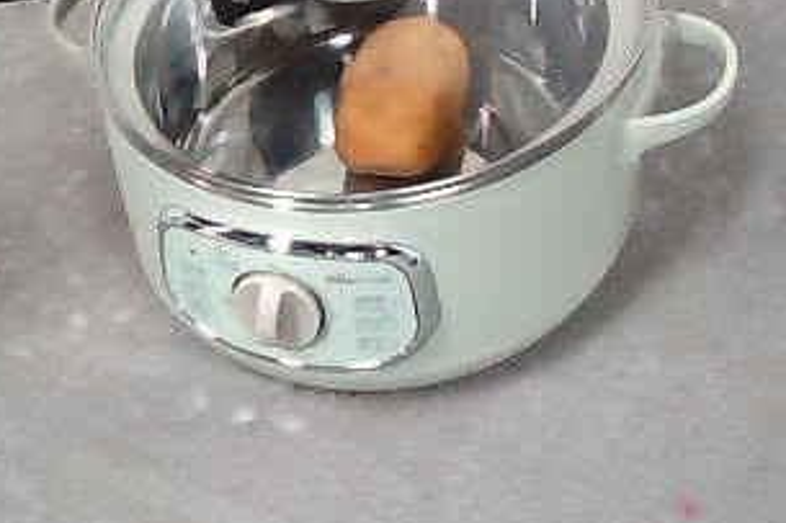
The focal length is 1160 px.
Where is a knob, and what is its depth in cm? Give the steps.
Pixel: (284, 315)
Edges: (244, 276), (310, 342)
Size in the image = √((310 - 244)² + (342 - 276)²) = 93 px
True size ≈ 3.9 cm
Depth = focal length × true size / size in the image = 1160 × 3.9 / 93 = 48.6 cm
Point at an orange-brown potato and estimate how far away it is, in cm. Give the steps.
Pixel: (398, 117)
Edges: (338, 89), (463, 102)
Size in the image = √((463 - 338)² + (102 - 89)²) = 126 px
True size ≈ 5.8 cm
Depth = focal length × true size / size in the image = 1160 × 5.8 / 126 = 53.4 cm
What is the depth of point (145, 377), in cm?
57.0
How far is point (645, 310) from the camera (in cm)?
55.0
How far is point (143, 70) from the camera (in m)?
0.522
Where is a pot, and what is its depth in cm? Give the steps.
Pixel: (323, 276)
Edges: (133, 232), (655, 4)
Size in the image = √((655 - 133)² + (232 - 4)²) = 570 px
True size ≈ 23.2 cm
Depth = focal length × true size / size in the image = 1160 × 23.2 / 570 = 47.2 cm
